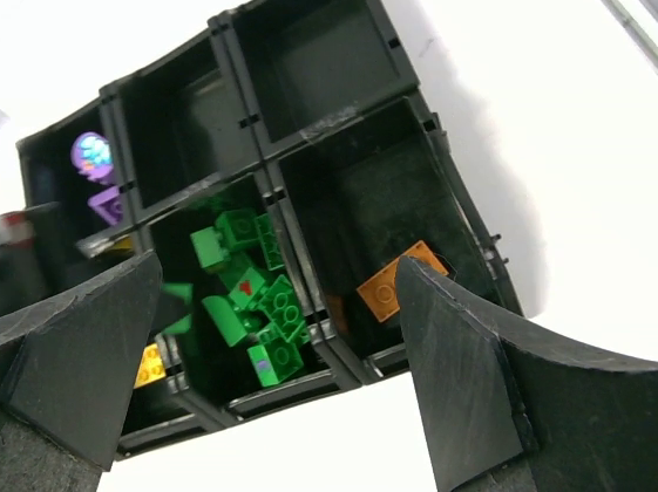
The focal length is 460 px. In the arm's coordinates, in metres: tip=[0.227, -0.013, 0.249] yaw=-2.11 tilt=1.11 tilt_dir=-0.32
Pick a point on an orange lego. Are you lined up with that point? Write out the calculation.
Orange lego: at (378, 292)
Spot straight below the gripper: (409, 282)
Gap right in the image ≈ -0.021 m
Gap up in the image ≈ -0.008 m
Image right, in the arm's axes = (cos(yaw), sin(yaw)) = (cos(-2.11), sin(-2.11)) = (-0.513, -0.858)
Image up, in the arm's axes = (-sin(yaw), cos(yaw)) = (0.858, -0.513)
Move = gap right × image right + gap up × image up = -0.021 × (-0.513, -0.858) + (-0.008) × (0.858, -0.513) = (0.004, 0.022) m
Target = tip + move = (0.227, -0.013) + (0.004, 0.022) = (0.231, 0.009) m
Distance to move = √(0.004² + 0.022²) = 0.022 m
Lined up (within 0.02 m)? 0.022 ≥ 0.02, so no
